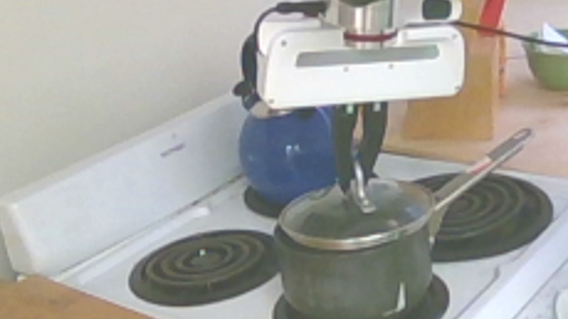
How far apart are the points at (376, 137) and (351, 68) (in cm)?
8.1
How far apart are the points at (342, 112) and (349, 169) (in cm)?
6.1
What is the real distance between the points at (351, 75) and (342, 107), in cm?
3.5
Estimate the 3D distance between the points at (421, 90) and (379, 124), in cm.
5.3
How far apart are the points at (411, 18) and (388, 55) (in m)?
0.05
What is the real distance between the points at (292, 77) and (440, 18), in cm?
14.7
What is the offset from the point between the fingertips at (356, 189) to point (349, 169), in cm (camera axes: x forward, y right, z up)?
-2.5, -0.7, 2.0
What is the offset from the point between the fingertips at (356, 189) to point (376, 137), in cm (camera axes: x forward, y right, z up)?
-3.0, 1.9, 5.1
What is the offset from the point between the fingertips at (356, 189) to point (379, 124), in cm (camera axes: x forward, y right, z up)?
-3.5, 2.1, 6.3
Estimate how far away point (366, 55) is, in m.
0.92
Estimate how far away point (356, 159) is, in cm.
97.0
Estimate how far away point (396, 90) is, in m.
0.94
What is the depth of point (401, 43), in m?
0.93
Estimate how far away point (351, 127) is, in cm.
95.4
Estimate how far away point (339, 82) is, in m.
0.92
